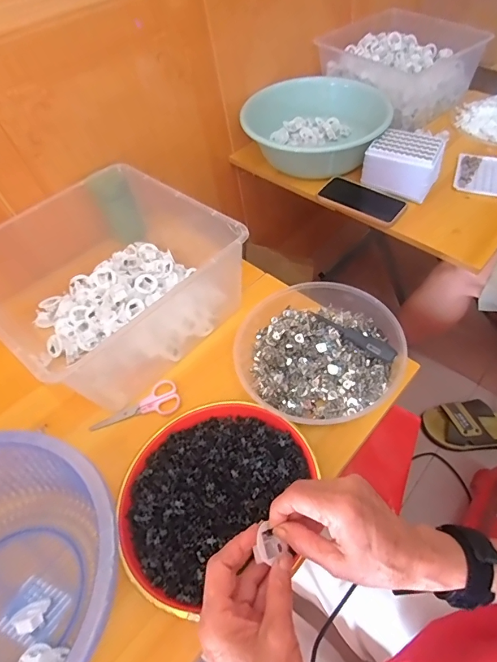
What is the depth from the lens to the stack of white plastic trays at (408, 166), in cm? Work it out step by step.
Opposite edges: (364, 153), (439, 173)
Actual size parallel to the image plane ~ 15.0 cm
Size in pixels = sqrt((439 - 364)**2 + (173 - 153)**2) = 78 px
Focal length ~ 400 px
Depth = focal length * actual size / size in pixels = 400 * 15.0 / 78 = 76.9 cm
